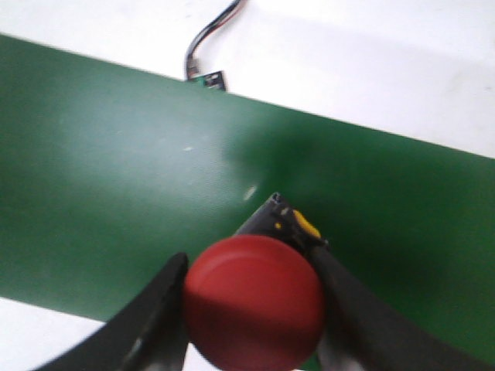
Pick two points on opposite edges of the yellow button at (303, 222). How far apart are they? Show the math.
Actual size ≈ 1.1 cm
Opposite edges: (294, 213), (318, 237)
Apparent size = sqrt((318 - 294)^2 + (237 - 213)^2) = 34 px
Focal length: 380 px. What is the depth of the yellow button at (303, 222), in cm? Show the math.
Distance = focal length * actual size / apparent size = 380 * 1.1 / 34 = 12.3 cm
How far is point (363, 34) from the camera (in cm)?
28.2
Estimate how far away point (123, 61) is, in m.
0.284
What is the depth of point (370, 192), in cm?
22.1
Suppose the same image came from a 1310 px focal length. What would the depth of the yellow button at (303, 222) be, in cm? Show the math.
Distance = focal length * actual size / apparent size = 1310 * 1.1 / 34 = 42.4 cm
